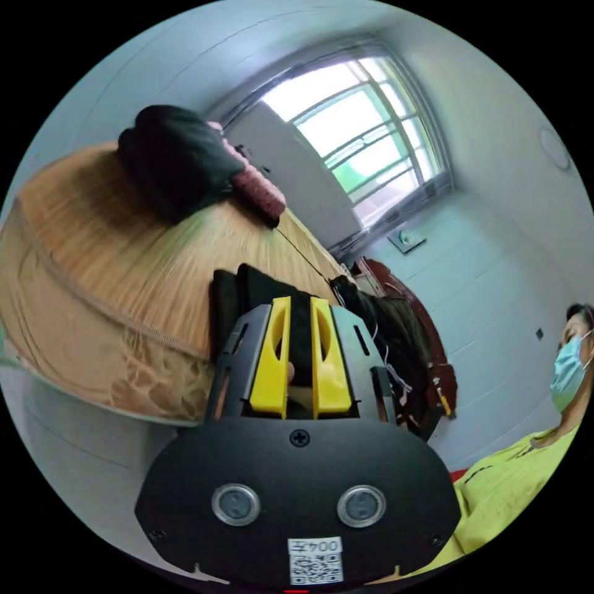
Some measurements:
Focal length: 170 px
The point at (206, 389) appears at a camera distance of 217mm.
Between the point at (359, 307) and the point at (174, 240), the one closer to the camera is the point at (174, 240).
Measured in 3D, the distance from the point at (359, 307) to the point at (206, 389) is 1027mm.
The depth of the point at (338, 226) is 2634mm.
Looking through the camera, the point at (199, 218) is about 376mm away.
